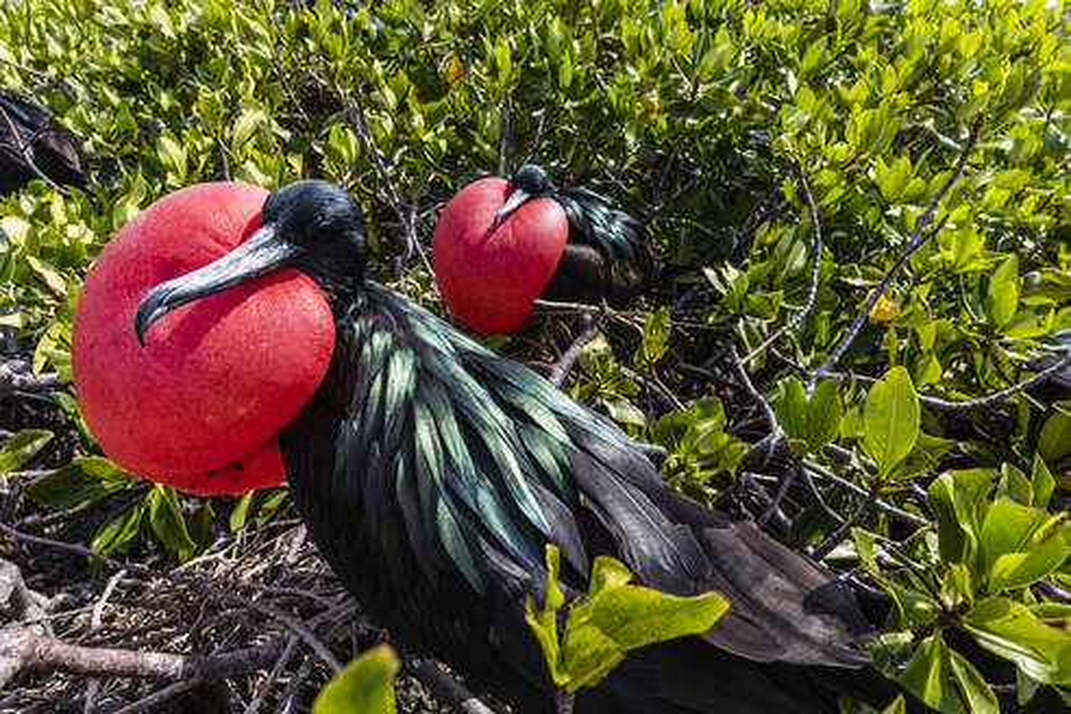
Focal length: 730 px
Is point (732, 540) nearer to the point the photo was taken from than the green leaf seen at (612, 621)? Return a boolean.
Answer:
False
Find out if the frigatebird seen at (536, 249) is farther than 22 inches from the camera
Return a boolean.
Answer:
True
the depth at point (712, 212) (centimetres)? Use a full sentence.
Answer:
The camera is separated from point (712, 212) by 129.2 centimetres.
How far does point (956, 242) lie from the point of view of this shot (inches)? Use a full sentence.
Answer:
Along the camera's viewing axis, point (956, 242) is 31.7 inches out.
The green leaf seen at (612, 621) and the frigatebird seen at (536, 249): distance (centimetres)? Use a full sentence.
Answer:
The estimated distance from the frigatebird seen at (536, 249) to the green leaf seen at (612, 621) is 90.5 centimetres.
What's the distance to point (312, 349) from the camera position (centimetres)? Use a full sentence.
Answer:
In camera coordinates, point (312, 349) has a depth of 62.5 centimetres.
